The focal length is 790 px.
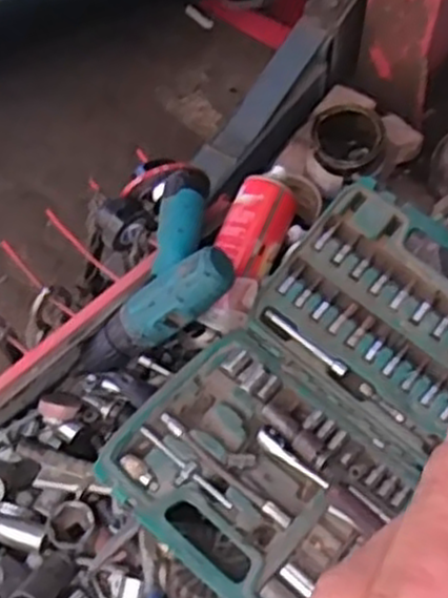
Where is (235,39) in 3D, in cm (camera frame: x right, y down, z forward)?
(2.9, -62.9, 190.2)

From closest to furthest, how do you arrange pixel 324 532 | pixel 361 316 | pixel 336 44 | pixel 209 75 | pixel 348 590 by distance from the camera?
pixel 348 590
pixel 324 532
pixel 361 316
pixel 336 44
pixel 209 75

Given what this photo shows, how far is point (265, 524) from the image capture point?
674mm

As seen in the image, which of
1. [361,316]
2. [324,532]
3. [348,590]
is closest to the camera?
[348,590]

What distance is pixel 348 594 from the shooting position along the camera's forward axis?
0.148m

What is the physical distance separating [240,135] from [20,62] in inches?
20.77

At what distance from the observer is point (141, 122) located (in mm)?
1834

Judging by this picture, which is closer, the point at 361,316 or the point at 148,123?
the point at 361,316

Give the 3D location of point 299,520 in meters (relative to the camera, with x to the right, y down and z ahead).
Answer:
(0.065, 0.188, 0.673)

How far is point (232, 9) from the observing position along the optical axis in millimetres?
1903

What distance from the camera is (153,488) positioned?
69.1cm

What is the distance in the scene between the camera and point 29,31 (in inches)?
67.45

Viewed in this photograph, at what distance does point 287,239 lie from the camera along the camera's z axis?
2.720 ft

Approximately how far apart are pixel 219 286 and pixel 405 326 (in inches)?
7.06

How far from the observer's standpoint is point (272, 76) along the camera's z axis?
1633 millimetres

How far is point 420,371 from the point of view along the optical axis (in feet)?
2.370

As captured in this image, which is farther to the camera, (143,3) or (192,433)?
(143,3)

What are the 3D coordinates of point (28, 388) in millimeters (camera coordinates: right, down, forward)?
(-182, 84, 772)

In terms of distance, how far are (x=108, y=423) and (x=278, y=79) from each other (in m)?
1.048

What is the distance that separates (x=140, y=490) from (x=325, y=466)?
160 millimetres

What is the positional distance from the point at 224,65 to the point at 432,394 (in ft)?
4.426

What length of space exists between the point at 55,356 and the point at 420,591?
2.208 ft
